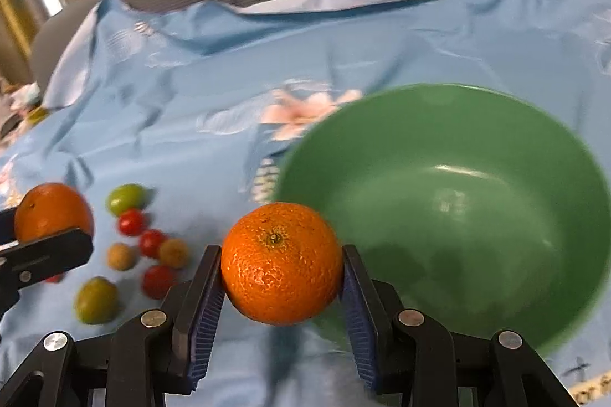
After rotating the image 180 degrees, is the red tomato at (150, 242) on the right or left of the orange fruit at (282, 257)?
right

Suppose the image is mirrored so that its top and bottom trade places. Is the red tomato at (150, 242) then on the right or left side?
left

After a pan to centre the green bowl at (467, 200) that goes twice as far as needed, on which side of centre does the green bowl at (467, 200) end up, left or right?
left

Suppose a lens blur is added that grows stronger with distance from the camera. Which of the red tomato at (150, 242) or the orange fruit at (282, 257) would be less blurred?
the orange fruit

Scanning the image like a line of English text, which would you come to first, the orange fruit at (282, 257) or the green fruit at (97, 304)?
the green fruit

